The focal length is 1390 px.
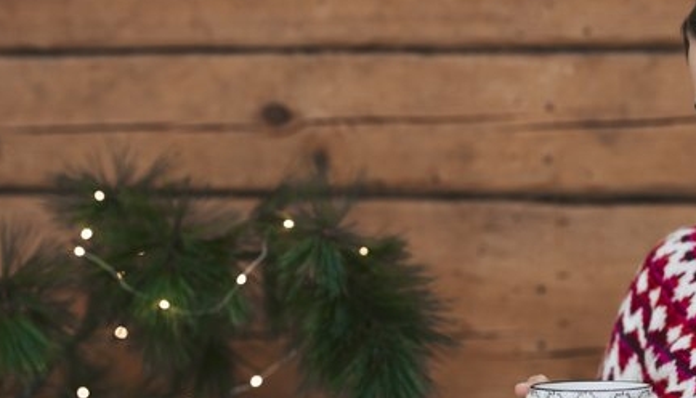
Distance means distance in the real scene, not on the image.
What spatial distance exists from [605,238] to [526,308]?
0.13 m

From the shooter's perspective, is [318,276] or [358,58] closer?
[318,276]

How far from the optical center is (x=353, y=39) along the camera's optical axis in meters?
1.72

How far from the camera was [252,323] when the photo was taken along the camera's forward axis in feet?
5.09

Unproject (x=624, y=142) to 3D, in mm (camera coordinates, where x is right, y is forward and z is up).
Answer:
(338, 1683, 70)

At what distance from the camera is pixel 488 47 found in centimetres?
170

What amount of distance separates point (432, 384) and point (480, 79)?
0.47 meters

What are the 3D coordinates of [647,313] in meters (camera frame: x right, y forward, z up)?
(0.28, 1.27, -0.11)

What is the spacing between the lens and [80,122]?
1770mm

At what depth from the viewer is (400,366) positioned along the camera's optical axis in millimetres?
1324

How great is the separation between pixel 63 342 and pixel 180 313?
0.47 feet

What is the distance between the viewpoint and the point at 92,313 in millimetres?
1441

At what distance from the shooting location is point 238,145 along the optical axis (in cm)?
174

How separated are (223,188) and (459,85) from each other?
32cm

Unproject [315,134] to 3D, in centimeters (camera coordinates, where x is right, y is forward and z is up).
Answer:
(-4, 173, 8)

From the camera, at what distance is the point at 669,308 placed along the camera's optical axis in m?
1.24

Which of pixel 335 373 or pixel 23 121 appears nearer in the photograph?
pixel 335 373

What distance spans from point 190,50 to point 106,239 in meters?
0.44

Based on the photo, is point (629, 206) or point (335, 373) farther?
point (629, 206)

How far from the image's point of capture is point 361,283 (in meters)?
1.34

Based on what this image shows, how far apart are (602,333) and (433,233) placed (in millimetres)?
243
